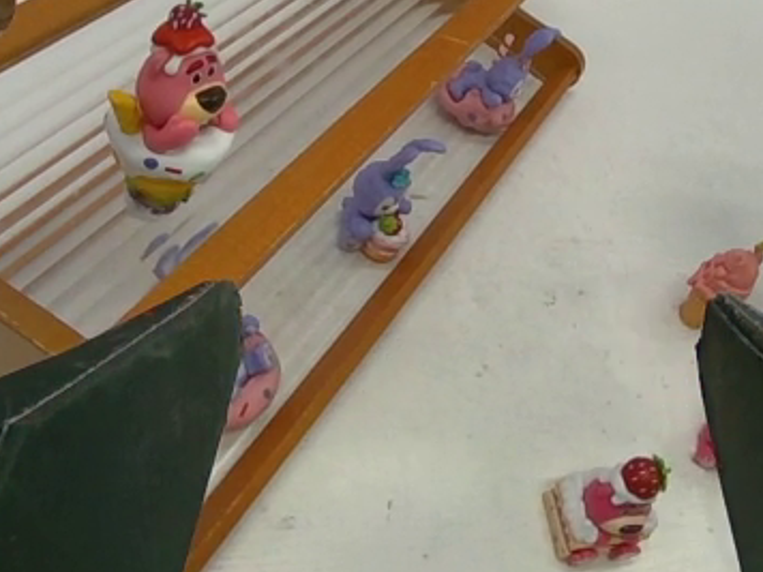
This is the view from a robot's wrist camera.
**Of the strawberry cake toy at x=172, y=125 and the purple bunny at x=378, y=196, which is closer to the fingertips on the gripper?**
The strawberry cake toy

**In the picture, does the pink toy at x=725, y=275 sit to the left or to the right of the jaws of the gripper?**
Right

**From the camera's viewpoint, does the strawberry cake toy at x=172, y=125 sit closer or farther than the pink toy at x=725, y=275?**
Closer

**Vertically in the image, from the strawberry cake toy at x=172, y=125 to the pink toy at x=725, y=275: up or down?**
Down

